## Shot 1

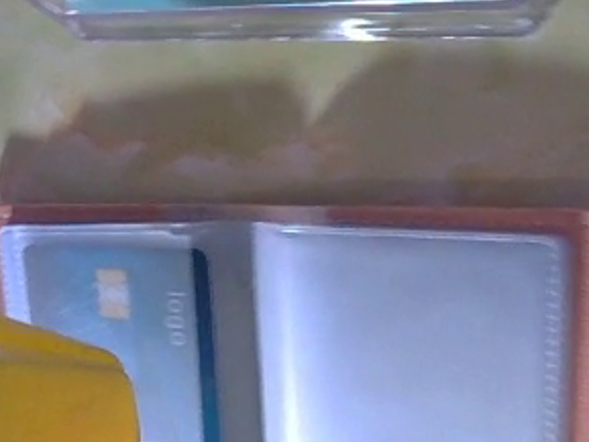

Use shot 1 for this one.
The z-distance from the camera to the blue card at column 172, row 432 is 6.7 inches.
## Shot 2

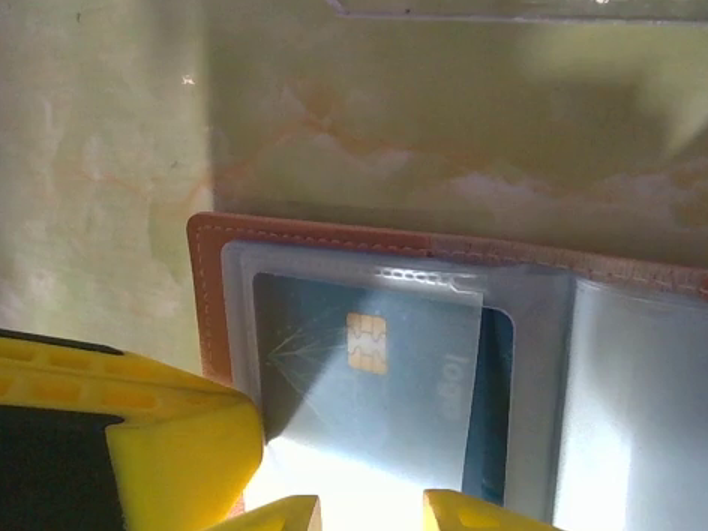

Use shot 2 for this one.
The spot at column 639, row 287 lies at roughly 3.4 inches from the camera.
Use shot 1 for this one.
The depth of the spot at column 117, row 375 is 4.9 inches.
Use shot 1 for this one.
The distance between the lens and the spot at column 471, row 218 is 5.7 inches.
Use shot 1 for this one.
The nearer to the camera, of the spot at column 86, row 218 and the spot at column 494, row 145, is the spot at column 494, row 145.
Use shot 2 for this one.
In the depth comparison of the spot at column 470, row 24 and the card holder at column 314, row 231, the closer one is the spot at column 470, row 24.
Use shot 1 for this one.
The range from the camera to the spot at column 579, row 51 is 5.3 inches.
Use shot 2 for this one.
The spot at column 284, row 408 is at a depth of 4.8 inches.
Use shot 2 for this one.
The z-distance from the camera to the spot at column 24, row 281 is 7.3 inches.
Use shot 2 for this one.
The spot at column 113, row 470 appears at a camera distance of 3.6 inches.
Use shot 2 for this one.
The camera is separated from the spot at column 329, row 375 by 4.4 inches.
